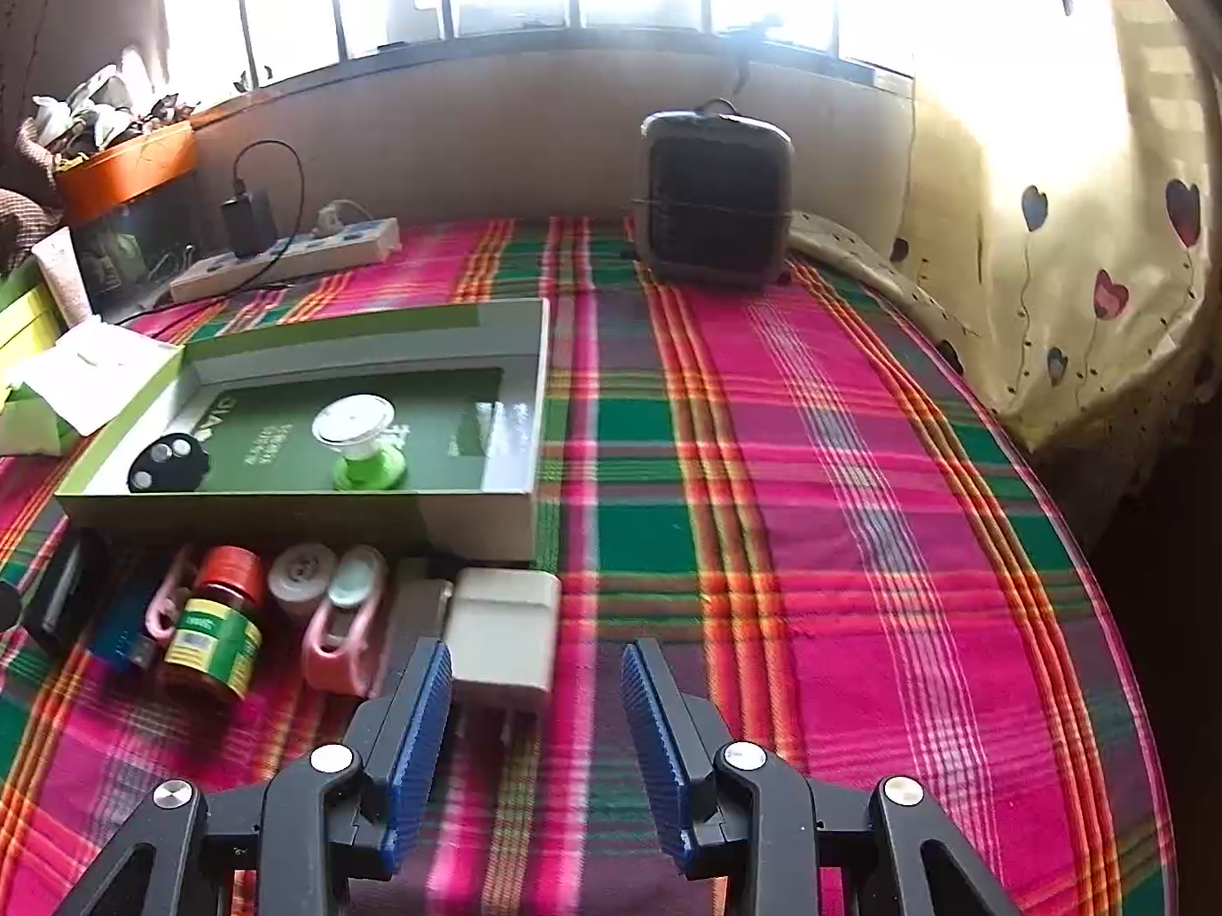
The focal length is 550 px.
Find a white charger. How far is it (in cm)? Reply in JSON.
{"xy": [505, 637], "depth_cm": 15.8}
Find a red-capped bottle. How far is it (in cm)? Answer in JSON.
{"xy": [216, 623], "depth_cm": 15.4}
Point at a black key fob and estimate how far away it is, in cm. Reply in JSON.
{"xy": [169, 465], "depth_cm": 22.9}
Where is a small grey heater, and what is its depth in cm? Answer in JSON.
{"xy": [713, 198], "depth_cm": 32.8}
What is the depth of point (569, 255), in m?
0.434
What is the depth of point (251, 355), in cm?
30.4
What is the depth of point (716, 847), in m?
0.064
